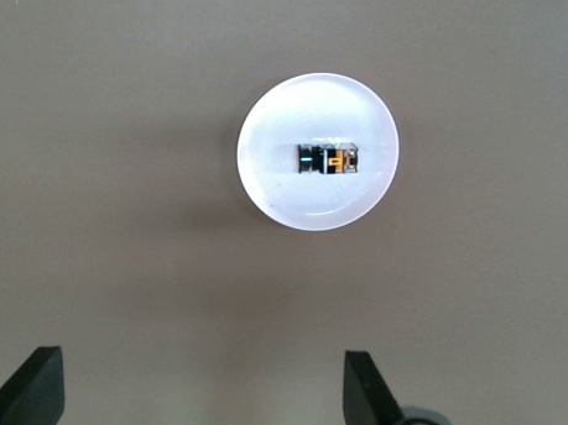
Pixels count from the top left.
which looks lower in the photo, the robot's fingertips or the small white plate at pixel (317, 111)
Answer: the robot's fingertips
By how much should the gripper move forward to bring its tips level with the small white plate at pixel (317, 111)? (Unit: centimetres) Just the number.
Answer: 39.9
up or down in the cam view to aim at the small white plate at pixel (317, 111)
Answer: up
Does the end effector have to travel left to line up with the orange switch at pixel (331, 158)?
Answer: no
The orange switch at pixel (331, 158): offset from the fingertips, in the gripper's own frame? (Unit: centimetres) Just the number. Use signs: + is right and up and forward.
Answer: (11.6, 5.0, 37.5)
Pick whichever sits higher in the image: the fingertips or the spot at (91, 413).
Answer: the fingertips
